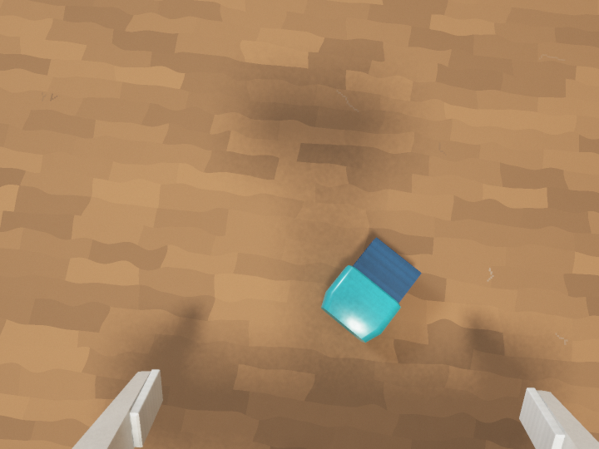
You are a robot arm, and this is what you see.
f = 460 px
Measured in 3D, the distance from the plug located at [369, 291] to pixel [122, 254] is 9.7 cm.
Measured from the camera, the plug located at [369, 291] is 16.7 cm away.
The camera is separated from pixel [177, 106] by 19.6 cm.
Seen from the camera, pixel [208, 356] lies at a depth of 17.5 cm.
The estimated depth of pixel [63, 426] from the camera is 16.9 cm.
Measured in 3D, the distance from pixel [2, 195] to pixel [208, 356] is 10.5 cm.
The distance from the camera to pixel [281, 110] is 19.7 cm.
